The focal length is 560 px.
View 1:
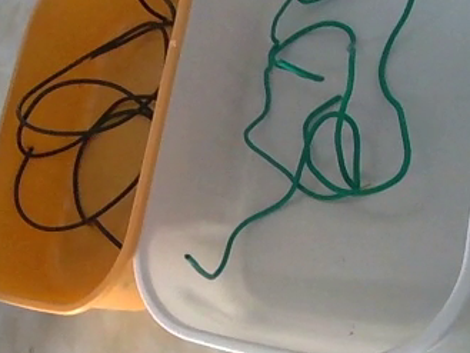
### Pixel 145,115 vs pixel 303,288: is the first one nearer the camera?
no

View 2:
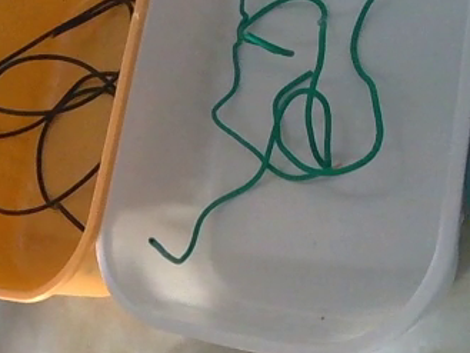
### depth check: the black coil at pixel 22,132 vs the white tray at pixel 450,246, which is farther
the black coil

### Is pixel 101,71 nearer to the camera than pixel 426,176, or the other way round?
pixel 426,176

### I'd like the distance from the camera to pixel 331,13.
approximately 31.3 centimeters

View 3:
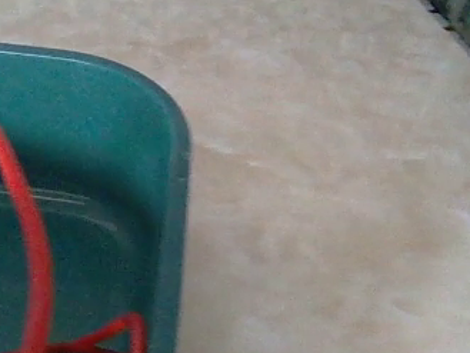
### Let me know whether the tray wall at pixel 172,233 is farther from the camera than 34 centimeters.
no

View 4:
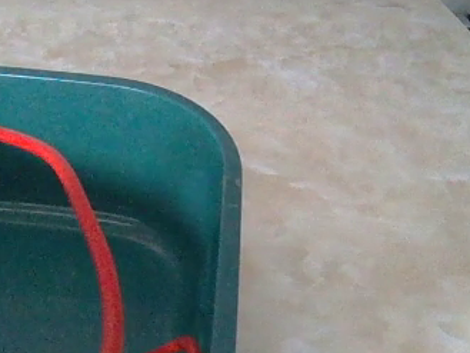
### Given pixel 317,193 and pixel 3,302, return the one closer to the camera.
pixel 3,302

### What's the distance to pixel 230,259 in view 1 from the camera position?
approximately 32.2 centimeters

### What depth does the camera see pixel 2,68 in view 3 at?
approximately 19.3 centimeters

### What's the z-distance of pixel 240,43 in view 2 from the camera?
approximately 34.0 centimeters

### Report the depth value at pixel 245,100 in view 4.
approximately 32.8 centimeters

